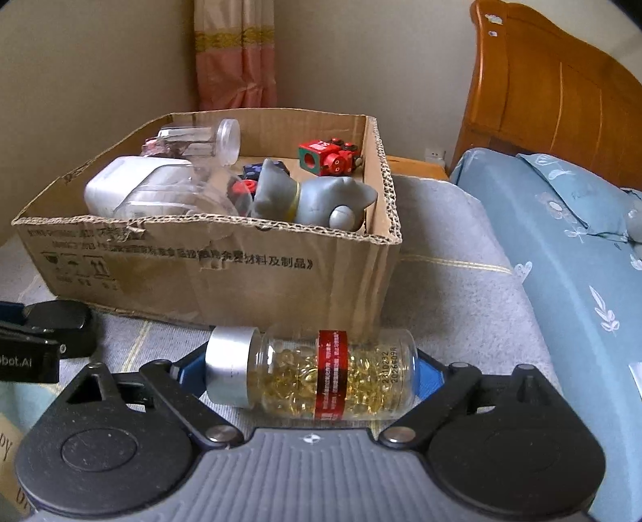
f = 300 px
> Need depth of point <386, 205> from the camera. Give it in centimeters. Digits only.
15.0
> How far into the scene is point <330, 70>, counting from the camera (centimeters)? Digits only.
97.8
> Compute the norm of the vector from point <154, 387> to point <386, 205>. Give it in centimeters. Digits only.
12.9
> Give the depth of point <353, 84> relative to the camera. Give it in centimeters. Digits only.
100.7
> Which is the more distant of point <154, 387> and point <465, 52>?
point <465, 52>
